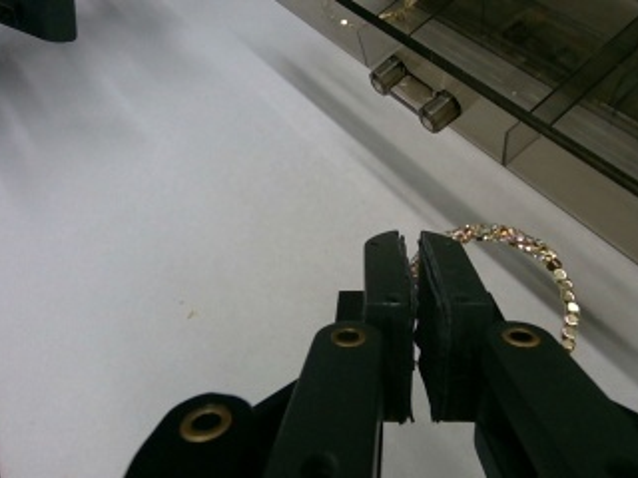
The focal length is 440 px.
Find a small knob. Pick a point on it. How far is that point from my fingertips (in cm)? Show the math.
Where the fingertips would meet: pixel (406, 263), depth ≈ 11.2 cm
Small knob: pixel (441, 110), depth ≈ 13.7 cm
Forward = object depth − fingertip depth = 13.7 − 11.2 = 2.5 cm
Right of the fingertips ≈ 1.3 cm
Down from the fingertips ≈ -4.7 cm
Total distance = √(forward² + right² + down²) = √(2.5² + 1.3² + (-4.7)²) = 5.5 cm
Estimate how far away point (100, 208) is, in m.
0.207
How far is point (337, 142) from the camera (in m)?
0.203
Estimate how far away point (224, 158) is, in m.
0.210
